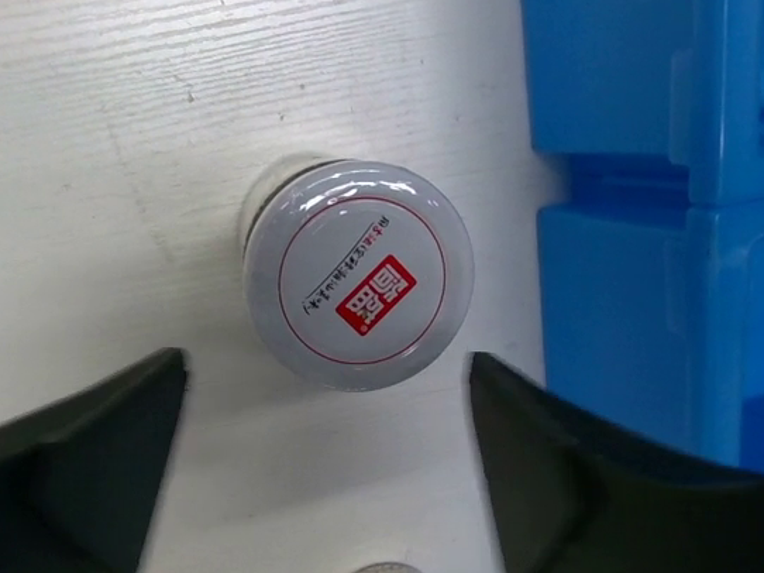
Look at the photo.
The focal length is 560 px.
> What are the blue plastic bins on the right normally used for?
Storing and sorting items
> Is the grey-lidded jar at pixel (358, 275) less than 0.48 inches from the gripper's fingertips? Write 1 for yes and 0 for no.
0
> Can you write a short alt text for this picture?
A round-lidded container with a red logo stands on a pale wood-grain surface beside blue plastic bins.
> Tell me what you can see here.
I'm looking down between two dark, blurry gripper fingers at a container whose whitish-grey lid has a red label and a thin red ring, on a light wood-grain surface with blue plastic bins to the right.
